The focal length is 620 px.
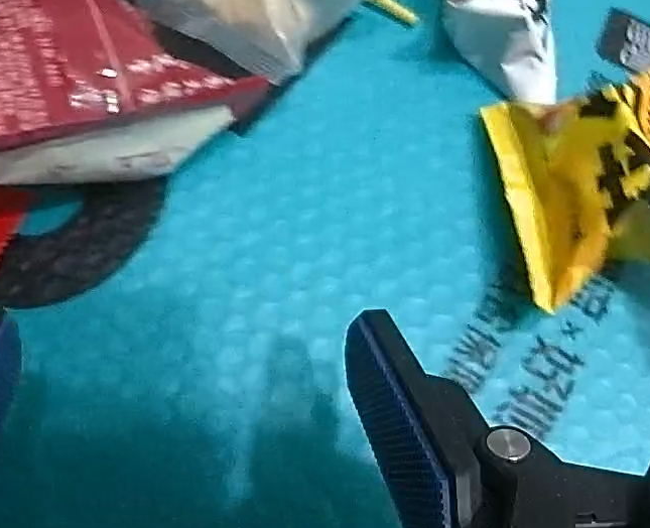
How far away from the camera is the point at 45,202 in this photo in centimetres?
18.0

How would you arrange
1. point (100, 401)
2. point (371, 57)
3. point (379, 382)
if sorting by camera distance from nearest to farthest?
point (379, 382) < point (100, 401) < point (371, 57)

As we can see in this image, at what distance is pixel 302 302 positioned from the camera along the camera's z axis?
16.7cm

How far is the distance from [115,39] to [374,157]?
86 millimetres

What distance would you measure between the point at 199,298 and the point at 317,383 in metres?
0.040

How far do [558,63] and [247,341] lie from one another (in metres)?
0.151

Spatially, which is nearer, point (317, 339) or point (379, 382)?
point (379, 382)

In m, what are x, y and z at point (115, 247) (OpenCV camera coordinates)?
(-0.061, -0.004, 0.174)

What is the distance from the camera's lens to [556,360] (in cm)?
16.0

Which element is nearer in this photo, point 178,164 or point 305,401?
point 305,401

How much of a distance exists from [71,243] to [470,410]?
0.428 feet

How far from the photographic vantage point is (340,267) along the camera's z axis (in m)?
0.172

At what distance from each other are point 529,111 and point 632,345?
7.6cm

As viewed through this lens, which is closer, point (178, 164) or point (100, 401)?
point (100, 401)

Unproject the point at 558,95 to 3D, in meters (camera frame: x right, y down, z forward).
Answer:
(0.086, -0.055, 0.205)

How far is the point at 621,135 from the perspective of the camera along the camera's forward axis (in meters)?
0.145

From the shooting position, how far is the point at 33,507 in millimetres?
136

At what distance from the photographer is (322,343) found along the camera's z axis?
0.532 ft

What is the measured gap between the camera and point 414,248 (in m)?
0.176

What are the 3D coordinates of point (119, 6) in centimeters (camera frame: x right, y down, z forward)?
(-5.7, -7.3, 15.9)

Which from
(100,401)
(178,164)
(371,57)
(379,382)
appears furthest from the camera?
(371,57)

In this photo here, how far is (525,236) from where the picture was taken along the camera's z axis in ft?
0.530

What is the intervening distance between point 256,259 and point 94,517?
82 mm
